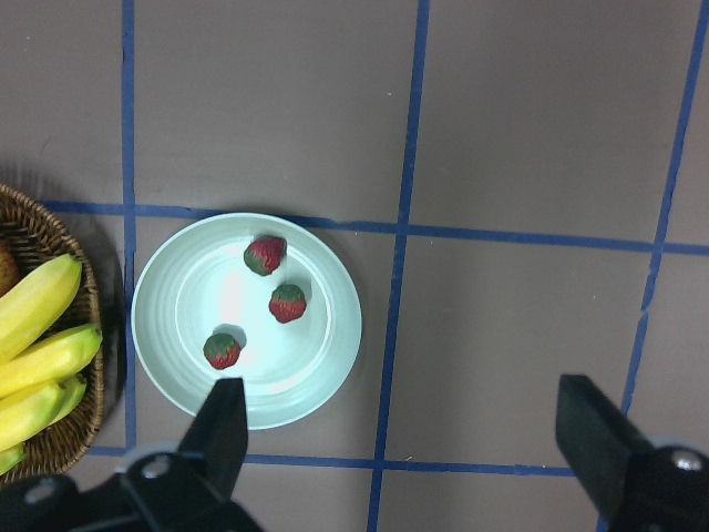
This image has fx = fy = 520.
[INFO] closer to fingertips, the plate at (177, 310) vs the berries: the berries
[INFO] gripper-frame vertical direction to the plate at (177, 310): down
